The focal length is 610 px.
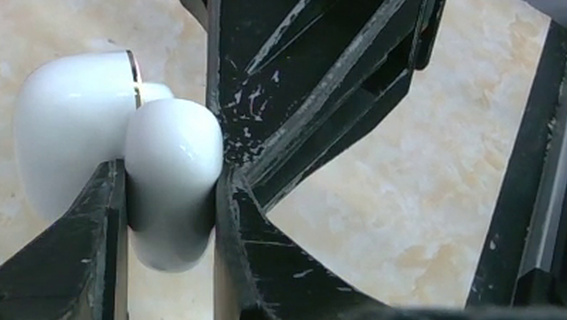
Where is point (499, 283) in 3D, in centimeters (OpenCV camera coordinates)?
(14.5, 8.4, 46.5)

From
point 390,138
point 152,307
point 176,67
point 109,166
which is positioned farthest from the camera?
point 390,138

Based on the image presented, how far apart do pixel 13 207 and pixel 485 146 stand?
0.376 metres

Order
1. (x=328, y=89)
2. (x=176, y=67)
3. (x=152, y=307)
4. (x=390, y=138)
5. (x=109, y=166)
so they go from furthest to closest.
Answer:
1. (x=390, y=138)
2. (x=176, y=67)
3. (x=152, y=307)
4. (x=328, y=89)
5. (x=109, y=166)

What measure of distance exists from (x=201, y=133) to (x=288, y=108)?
42mm

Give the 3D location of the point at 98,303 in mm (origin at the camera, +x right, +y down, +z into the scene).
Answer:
(-27, 21, 88)

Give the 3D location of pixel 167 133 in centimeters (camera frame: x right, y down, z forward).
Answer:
(-2.4, -0.6, 12.7)

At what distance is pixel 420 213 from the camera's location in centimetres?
46.7

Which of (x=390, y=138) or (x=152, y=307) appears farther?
(x=390, y=138)

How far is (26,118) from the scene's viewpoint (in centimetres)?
13.6

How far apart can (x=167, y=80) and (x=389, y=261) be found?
19.6 cm

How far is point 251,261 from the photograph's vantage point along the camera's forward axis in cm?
9.5

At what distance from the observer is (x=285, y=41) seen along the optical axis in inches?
6.99

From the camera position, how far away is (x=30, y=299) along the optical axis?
7.1 centimetres

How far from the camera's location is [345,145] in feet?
0.667

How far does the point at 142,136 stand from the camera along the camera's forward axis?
128 millimetres

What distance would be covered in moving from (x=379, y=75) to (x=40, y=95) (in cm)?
11.2

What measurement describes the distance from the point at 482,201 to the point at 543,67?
21.3 centimetres

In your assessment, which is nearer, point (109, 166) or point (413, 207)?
point (109, 166)

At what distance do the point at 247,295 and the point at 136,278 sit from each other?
0.933ft

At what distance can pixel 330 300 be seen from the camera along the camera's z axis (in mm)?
80

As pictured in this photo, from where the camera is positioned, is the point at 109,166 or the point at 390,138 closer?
the point at 109,166

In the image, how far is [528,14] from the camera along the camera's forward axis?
0.680 meters
